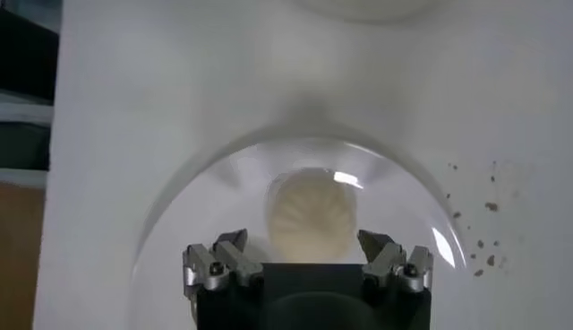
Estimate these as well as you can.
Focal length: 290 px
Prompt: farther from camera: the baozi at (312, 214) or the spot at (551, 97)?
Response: the spot at (551, 97)

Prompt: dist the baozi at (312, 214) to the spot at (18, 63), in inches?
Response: About 29.2 inches, straight-line.

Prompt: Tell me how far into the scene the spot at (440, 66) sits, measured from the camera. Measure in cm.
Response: That's 31.0 centimetres.

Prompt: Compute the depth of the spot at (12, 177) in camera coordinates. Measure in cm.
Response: It's about 76.5 centimetres away.

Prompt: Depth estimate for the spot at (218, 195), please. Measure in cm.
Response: Approximately 27.0 centimetres.

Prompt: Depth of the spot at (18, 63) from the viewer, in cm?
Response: The camera is 62.0 centimetres from the spot at (18, 63).

